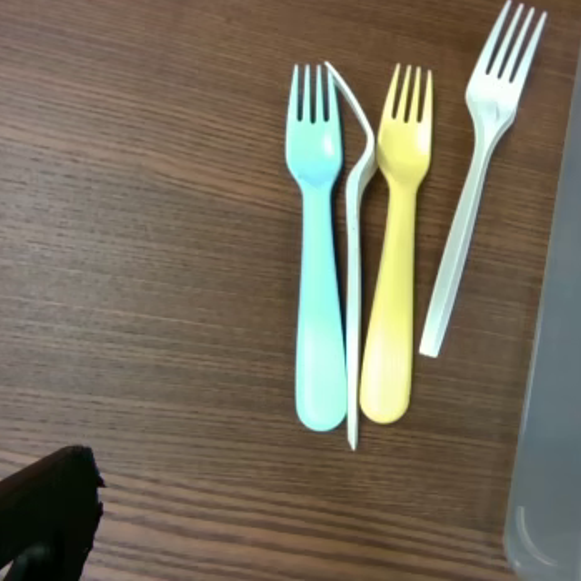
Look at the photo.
> Horizontal direction for moving the thin white fork located at column 496, row 82 to the yellow fork located at column 403, row 139? (left/right)
left
> As seen in the frame, on which horizontal side of the blue fork located at column 315, row 130 are the fingertips?
right
> Would going 0.3 metres forward leave the gripper's fingertips short of the blue fork located at column 315, row 130? Yes or no?
no
